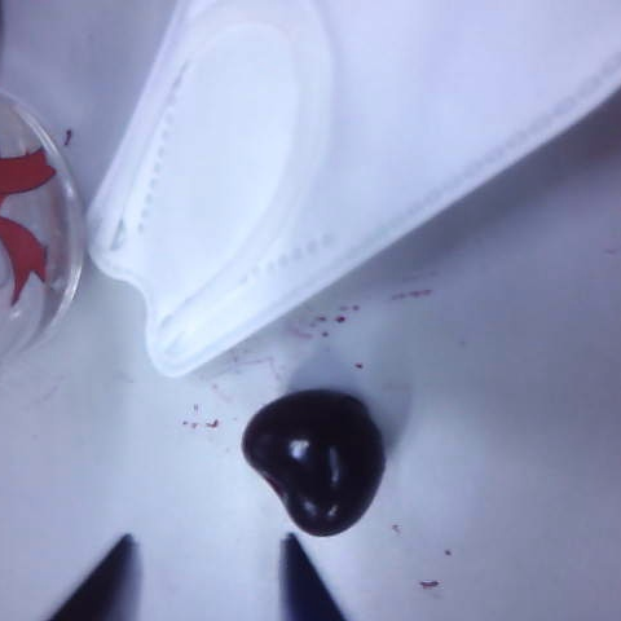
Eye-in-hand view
Where do I need to move, side to side and up and down, to be pointing at the white face mask, in mm? Format: JSON Count right and up as positive.
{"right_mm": 25, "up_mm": 53}
Give me the fingertip distance to the cherry. [mm] Format: JSON
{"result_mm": 31}
How much distance separates the camera from the white face mask, in mm? Format: JSON
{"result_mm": 100}
